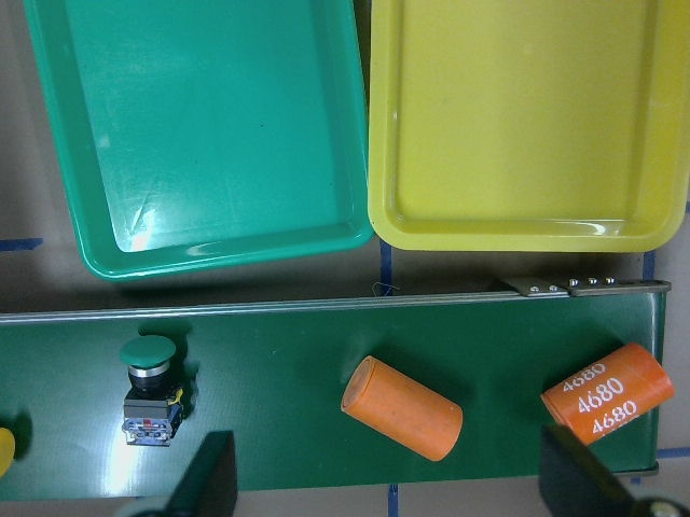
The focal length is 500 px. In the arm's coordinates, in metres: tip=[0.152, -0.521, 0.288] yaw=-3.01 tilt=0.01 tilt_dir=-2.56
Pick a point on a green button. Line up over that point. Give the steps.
Green button: pixel (147, 350)
Spot straight below the gripper: (360, 303)
Gap right in the picture ≈ -0.161 m
Gap up in the picture ≈ -0.029 m
Picture right, in the arm's axes = (cos(yaw), sin(yaw)) = (cos(-3.01), sin(-3.01)) = (-0.991, -0.131)
Picture up, in the arm's axes = (-sin(yaw), cos(yaw)) = (0.131, -0.991)
Move = gap right · picture right + gap up · picture up = -0.161 · (-0.991, -0.131) + (-0.029) · (0.131, -0.991) = (0.156, 0.050) m
Target = tip + move = (0.152, -0.521) + (0.156, 0.050) = (0.308, -0.471) m
Length of the move = √(0.156² + 0.050²) = 0.164 m
Lined up already (within 0.02 m)? 0.164 ≥ 0.02, so no
